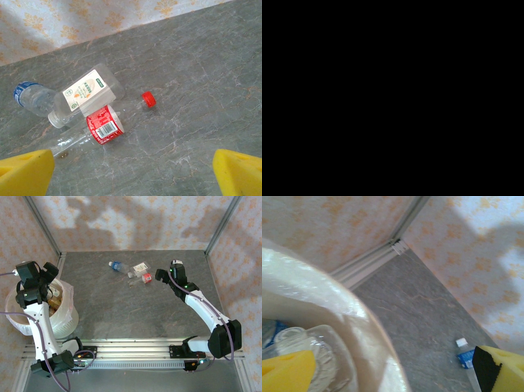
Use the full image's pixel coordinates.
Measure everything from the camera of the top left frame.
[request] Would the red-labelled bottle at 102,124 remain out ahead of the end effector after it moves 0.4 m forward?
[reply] no
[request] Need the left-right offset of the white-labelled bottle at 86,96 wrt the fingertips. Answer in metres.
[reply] 0.094 m left
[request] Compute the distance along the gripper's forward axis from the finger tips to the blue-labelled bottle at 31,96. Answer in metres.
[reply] 0.238 m
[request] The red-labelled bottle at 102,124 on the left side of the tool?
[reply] yes
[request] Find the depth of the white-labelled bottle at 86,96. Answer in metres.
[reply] 0.324 m
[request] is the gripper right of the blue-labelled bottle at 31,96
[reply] yes
